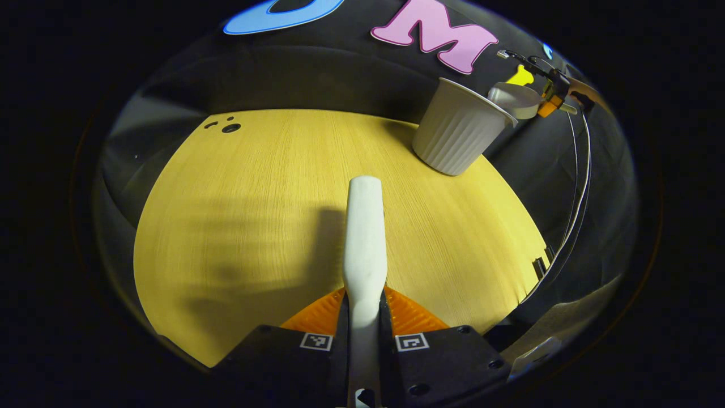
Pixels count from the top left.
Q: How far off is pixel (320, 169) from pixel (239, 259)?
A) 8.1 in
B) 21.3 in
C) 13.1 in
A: A) 8.1 in
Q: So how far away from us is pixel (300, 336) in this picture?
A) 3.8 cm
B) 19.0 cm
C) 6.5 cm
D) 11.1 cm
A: C) 6.5 cm
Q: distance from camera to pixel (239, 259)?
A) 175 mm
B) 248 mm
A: A) 175 mm
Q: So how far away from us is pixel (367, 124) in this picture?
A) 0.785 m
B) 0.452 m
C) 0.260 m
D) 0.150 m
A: B) 0.452 m
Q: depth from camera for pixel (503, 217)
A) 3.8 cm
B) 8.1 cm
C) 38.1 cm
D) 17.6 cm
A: C) 38.1 cm
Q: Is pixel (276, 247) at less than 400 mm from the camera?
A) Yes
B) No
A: A) Yes
